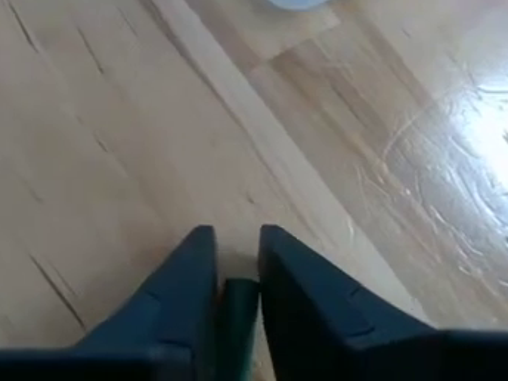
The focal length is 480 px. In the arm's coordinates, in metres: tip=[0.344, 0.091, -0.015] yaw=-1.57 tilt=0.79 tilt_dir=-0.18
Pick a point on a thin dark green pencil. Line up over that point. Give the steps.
Thin dark green pencil: pixel (237, 318)
Spot straight below the gripper: (228, 250)
Gap right in the image ≈ 0.000 m
Gap up in the image ≈ -0.016 m
Image right, in the arm's axes = (cos(yaw), sin(yaw)) = (cos(-1.57), sin(-1.57)) = (0.001, -1.000)
Image up, in the arm's axes = (-sin(yaw), cos(yaw)) = (1.000, 0.001)
Move = gap right × image right + gap up × image up = 0.000 × (0.001, -1.000) + (-0.016) × (1.000, 0.001) = (-0.016, 0.000) m
Target = tip + move = (0.344, 0.091) + (-0.016, 0.000) = (0.328, 0.091) m
Distance to move = √((-0.016)² + 0.000²) = 0.016 m
Lined up already (within 0.02 m)? 0.016 < 0.02, so yes
